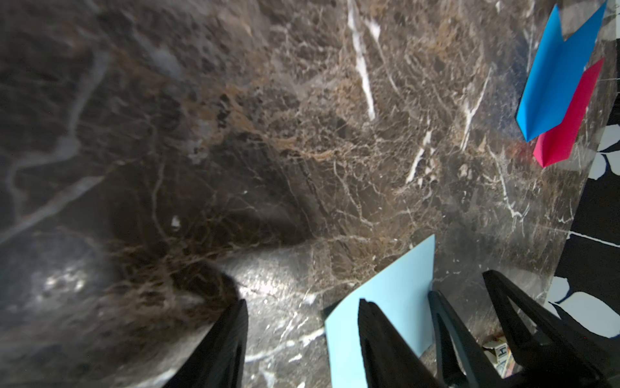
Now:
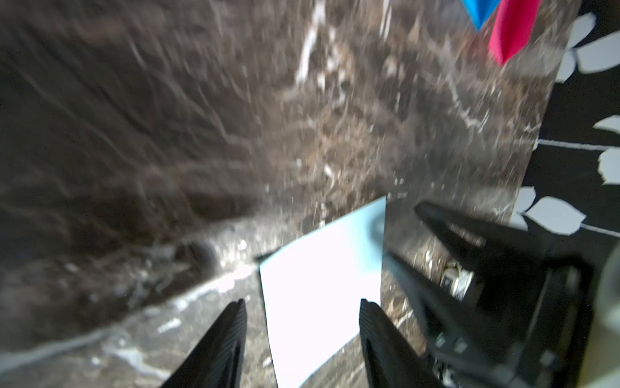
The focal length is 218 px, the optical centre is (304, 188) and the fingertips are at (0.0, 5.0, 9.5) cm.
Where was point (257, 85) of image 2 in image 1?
[385, 184]
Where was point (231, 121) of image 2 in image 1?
[366, 209]
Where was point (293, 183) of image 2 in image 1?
[389, 255]
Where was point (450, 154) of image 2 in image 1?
[496, 240]
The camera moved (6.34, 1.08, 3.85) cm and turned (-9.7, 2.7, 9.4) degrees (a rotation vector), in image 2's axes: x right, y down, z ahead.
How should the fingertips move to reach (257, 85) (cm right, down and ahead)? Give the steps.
Same point in image 1: (385, 184)
Lens distortion: small
Without the rotation = (385, 184) rotated by (9.7, -2.7, -9.4) degrees = (370, 135)
Shift in x = 370 - 257 = 113 px
Pixels from centre = 370 - 304 = 66 px
Depth = (focal length * move right - pixels from centre * move ahead) / shift = (218 * 6.34 - 66 * 3.85) / 113 = (1382.12 - 254.1) / 113 = 1128.02 / 113 = 10.0 cm
Right of the camera: about -2.2 cm
Down from the camera: about -4.4 cm
Offset = (right, down, depth) - fingertips = (-2.2, -4.4, 10.0) - (0.0, 5.0, 9.5) = (-2.2, -9.4, 0.5) cm
Between the fingers? no
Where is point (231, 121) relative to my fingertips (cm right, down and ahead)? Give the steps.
Same point in image 1: (366, 209)
Lens distortion: small
Without the rotation = (366, 209) rotated by (9.7, -2.7, -9.4) degrees = (355, 163)
Shift in x = 355 - 231 = 124 px
Pixels from centre = 355 - 304 = 51 px
Depth = (focal length * move right - pixels from centre * move ahead) / shift = (218 * 6.34 - 51 * 3.85) / 124 = (1382.12 - 196.35) / 124 = 1185.77 / 124 = 9.6 cm
Right of the camera: about -3.2 cm
Down from the camera: about -2.7 cm
Offset = (right, down, depth) - fingertips = (-3.2, -2.7, 9.6) - (0.0, 5.0, 9.5) = (-3.2, -7.7, 0.1) cm
Between the fingers? no
